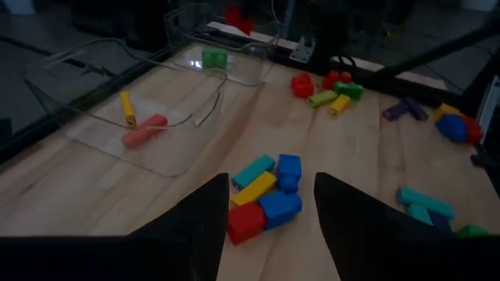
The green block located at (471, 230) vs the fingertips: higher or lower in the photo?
Lower.
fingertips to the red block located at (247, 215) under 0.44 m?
Yes.
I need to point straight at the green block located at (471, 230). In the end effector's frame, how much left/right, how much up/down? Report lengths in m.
0.278 m right / 0.166 m down.
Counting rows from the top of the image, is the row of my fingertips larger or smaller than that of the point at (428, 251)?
Smaller.
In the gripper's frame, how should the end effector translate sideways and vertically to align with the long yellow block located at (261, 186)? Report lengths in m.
0.002 m right / 0.127 m down.
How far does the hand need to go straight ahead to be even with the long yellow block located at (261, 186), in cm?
22.4 cm.
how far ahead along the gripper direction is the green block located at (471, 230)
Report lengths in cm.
17.5 cm.
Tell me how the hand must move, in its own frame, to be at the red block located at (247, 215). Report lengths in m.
0.017 m left / 0.133 m down / 0.163 m forward.
